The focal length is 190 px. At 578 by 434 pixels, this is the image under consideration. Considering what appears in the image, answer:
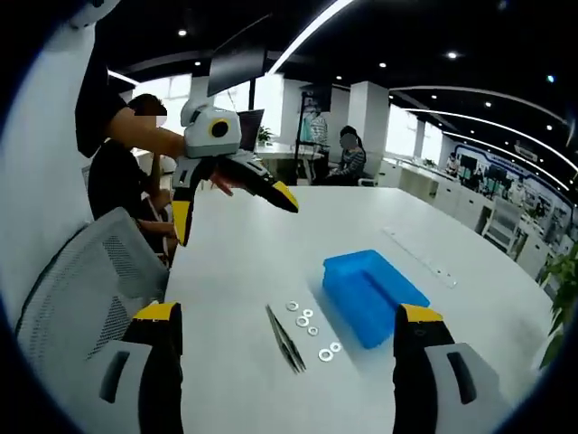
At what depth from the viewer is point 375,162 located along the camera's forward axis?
7.328ft

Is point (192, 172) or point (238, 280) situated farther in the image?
point (238, 280)

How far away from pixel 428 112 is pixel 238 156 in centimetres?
641.7

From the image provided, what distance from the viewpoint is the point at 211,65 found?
33.50 inches

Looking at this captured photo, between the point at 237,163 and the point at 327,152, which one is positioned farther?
the point at 327,152

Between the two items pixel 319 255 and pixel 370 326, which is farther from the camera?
pixel 319 255

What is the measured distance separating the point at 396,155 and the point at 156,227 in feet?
18.74

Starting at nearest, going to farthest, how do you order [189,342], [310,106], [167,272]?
1. [189,342]
2. [167,272]
3. [310,106]

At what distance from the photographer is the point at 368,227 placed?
0.56 m

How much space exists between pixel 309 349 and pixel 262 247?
257 millimetres

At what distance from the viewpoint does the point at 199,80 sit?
3.19m

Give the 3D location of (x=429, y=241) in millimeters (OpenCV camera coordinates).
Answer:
(457, 69, 502)

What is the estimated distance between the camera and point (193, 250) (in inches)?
15.16

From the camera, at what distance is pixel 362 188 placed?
100.1 cm

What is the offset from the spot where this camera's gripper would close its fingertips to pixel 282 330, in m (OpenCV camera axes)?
(-0.015, 0.096, 0.116)

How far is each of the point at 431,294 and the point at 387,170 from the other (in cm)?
325.2

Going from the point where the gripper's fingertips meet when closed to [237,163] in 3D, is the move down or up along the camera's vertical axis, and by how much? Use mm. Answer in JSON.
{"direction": "up", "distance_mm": 143}

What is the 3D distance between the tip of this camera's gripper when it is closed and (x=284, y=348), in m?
0.14

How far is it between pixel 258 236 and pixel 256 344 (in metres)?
0.28

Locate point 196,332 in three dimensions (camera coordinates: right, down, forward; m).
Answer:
(-0.134, 0.159, 0.215)

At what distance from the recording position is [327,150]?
251.3 centimetres

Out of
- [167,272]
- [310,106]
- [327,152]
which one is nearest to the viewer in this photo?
[167,272]

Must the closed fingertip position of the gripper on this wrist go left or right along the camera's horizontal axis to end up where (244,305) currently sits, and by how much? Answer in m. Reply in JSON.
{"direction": "left", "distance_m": 0.077}

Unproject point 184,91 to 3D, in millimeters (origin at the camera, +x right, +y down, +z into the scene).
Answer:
(-2460, -3011, 3192)

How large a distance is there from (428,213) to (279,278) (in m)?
0.81

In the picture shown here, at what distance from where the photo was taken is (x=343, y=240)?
482mm

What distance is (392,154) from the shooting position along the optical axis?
15.150ft
